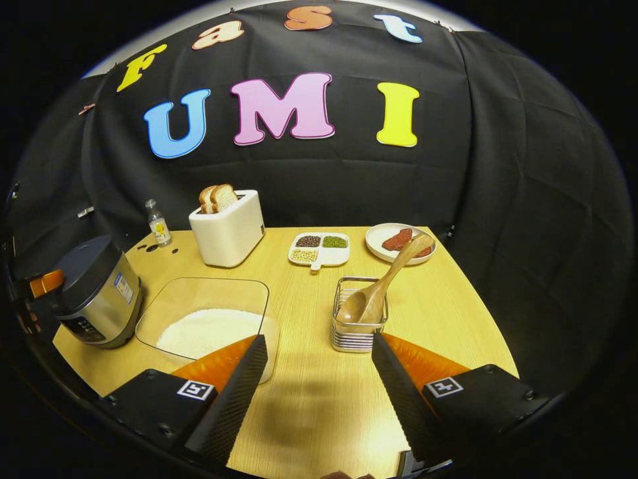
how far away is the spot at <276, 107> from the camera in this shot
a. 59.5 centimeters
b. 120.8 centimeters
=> a.
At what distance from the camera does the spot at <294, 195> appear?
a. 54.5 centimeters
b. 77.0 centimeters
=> b.
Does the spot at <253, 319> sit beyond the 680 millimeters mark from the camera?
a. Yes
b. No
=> b.
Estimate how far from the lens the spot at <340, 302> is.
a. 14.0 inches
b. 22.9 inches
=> a.
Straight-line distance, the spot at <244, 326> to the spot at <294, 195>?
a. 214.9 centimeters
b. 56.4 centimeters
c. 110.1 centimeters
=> b.
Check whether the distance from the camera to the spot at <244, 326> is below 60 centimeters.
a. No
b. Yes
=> b.
